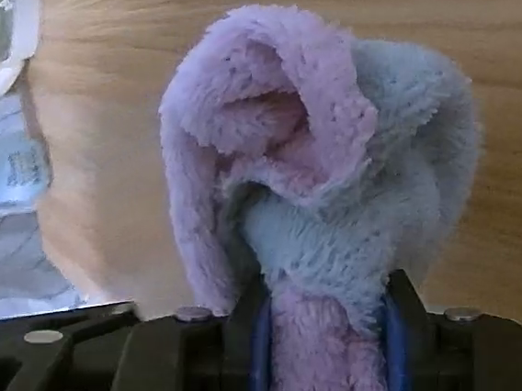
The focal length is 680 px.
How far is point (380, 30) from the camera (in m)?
0.201
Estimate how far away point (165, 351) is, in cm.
8.6
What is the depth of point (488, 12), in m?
0.167
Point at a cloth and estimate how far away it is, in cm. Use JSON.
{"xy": [317, 152], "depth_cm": 10.7}
